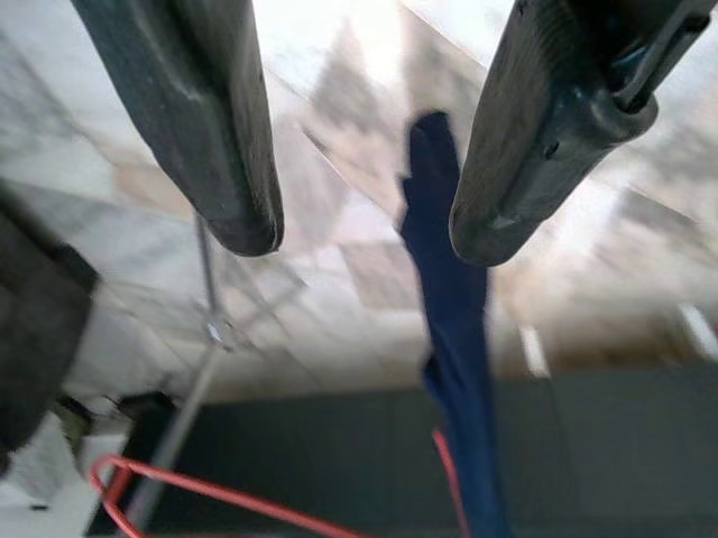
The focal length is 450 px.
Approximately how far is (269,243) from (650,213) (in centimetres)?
108.8

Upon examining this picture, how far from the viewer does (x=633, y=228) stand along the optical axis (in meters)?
0.990

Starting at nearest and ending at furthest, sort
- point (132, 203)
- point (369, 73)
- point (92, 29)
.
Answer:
point (92, 29), point (369, 73), point (132, 203)

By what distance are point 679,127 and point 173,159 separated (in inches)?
39.91

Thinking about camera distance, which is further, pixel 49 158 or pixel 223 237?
pixel 49 158

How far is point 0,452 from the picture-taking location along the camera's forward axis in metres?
0.845

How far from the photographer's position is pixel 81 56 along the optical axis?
825 mm

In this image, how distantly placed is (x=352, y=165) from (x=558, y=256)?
1.783 ft

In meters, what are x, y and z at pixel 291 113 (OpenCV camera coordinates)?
(-0.132, -0.314, 0.857)

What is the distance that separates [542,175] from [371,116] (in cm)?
83.5

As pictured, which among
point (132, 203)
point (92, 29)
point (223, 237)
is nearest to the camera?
point (92, 29)

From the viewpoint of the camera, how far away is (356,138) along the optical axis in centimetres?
88.3

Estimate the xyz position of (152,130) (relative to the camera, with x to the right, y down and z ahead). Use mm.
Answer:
(-30, -21, 63)

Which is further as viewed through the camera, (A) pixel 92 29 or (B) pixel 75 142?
(B) pixel 75 142

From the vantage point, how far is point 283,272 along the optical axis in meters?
1.171

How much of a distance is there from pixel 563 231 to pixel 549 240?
1.50 inches

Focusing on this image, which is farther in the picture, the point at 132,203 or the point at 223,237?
the point at 132,203

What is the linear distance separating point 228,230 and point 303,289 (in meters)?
1.140

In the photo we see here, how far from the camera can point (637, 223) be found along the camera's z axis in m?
0.981

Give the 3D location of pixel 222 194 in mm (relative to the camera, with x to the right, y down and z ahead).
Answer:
(-21, -13, 69)

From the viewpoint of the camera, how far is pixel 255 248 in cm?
9.5

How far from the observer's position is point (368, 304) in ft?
4.069

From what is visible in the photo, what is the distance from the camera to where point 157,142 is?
63 millimetres
